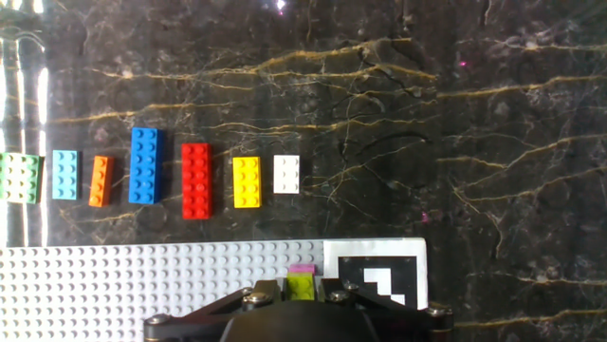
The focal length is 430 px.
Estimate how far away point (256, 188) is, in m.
0.269
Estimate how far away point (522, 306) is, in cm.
27.4
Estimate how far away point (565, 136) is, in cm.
26.9
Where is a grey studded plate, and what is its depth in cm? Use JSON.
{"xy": [142, 279], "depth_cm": 28.3}
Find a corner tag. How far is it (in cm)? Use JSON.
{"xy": [380, 271], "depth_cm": 27.5}
